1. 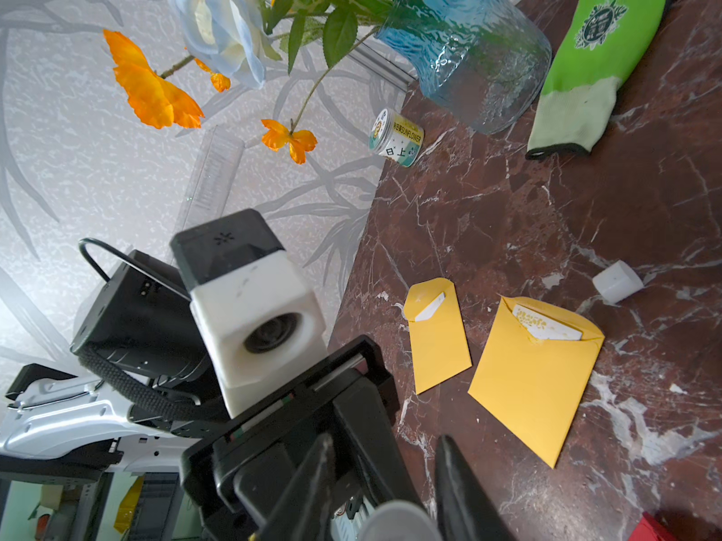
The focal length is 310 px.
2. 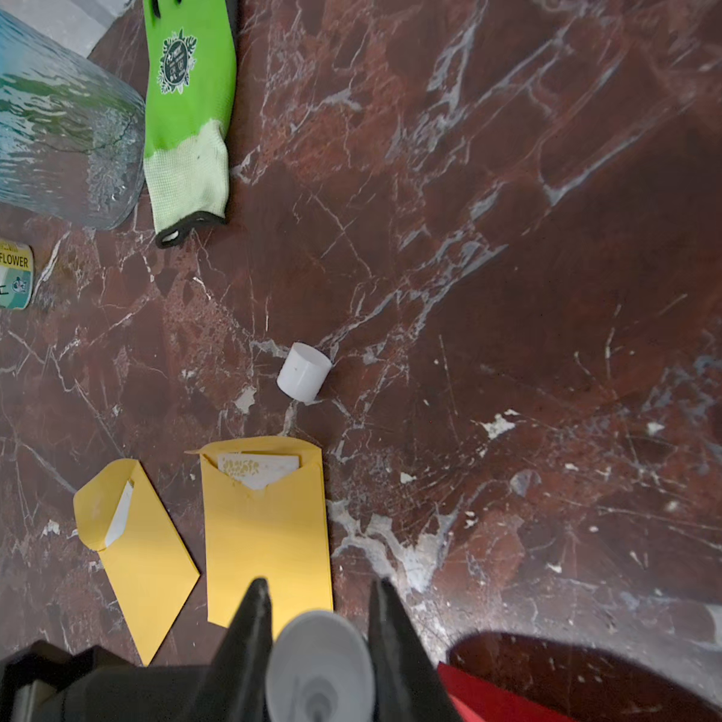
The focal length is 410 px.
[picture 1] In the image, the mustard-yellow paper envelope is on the right.
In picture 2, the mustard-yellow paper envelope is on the left.
